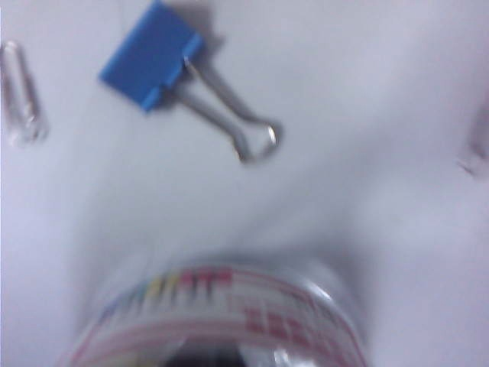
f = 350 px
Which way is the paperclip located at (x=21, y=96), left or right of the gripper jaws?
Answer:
That's left.
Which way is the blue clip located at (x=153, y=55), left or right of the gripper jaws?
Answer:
That's left.
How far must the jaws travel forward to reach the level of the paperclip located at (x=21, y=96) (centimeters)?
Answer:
It's 3.4 cm.
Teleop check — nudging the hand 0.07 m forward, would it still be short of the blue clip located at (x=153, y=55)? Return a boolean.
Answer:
false
